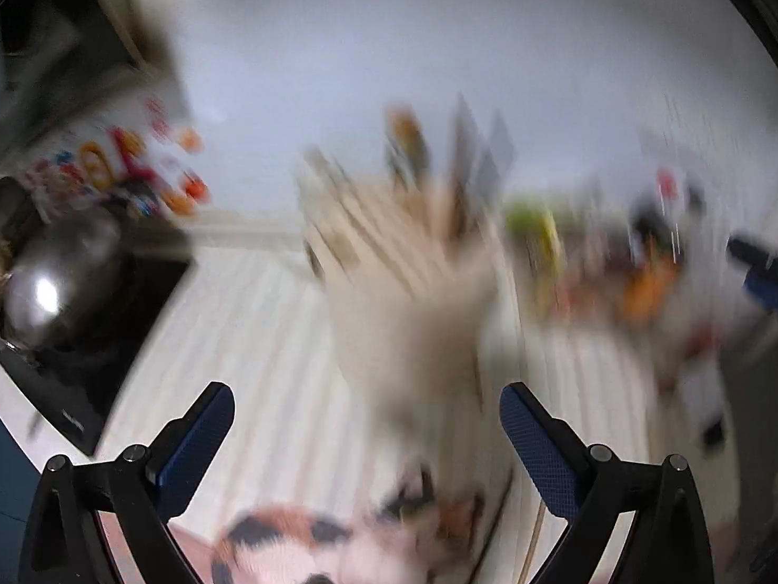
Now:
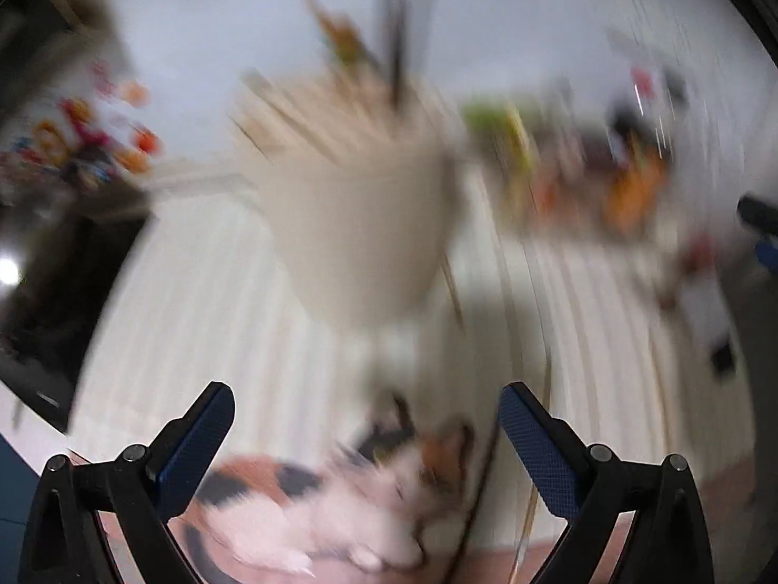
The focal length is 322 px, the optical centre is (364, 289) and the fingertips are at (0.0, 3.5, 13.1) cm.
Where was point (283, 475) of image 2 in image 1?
[316, 526]
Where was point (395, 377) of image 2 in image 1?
[423, 449]
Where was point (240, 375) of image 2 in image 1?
[280, 433]
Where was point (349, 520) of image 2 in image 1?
[371, 567]
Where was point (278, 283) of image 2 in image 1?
[323, 349]
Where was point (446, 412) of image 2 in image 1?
[463, 481]
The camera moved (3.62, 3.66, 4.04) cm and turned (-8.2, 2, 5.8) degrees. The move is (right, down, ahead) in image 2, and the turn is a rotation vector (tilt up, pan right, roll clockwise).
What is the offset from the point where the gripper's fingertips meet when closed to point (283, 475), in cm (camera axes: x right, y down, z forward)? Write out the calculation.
Match in image 1: (316, 526)
Lens distortion: too large to triangulate
Depth ≈ 24.6 cm
Right of the camera ≈ -7.2 cm
Down from the camera ≈ 16.5 cm
From the fingertips = (right, down, depth) - fingertips = (-7.2, 16.5, 24.6) - (0.0, 3.5, 13.1) = (-7.2, 13.0, 11.5) cm
Would closing now pinch that exact spot? no
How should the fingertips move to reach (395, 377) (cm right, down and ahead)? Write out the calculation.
Match in image 1: (423, 449)
Lens distortion: too large to triangulate
Depth ≈ 28.7 cm
Right of the camera ≈ 2.9 cm
Down from the camera ≈ 8.0 cm
From the fingertips = (right, down, depth) - fingertips = (2.9, 8.0, 28.7) - (0.0, 3.5, 13.1) = (2.9, 4.5, 15.6) cm
Would closing now pinch that exact spot? no
